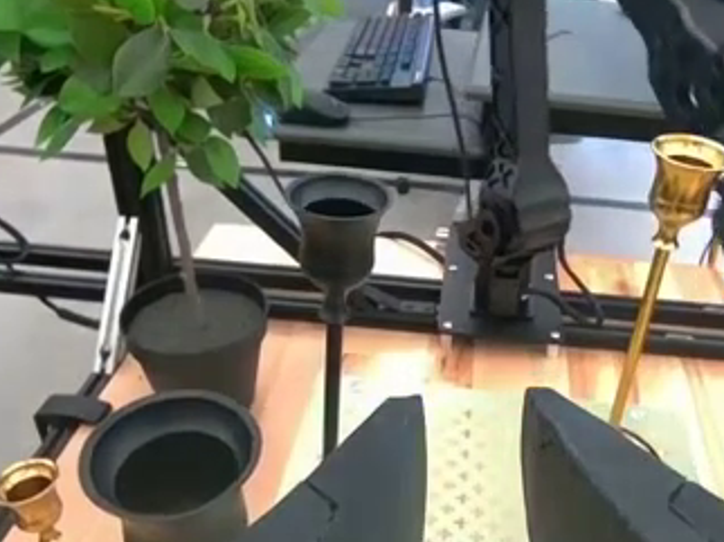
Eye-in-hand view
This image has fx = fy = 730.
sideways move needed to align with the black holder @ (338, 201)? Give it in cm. 3.3 centimetres left.
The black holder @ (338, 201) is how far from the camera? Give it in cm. Approximately 22.3 centimetres.
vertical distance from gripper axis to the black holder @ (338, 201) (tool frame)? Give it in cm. 0.4 centimetres up.
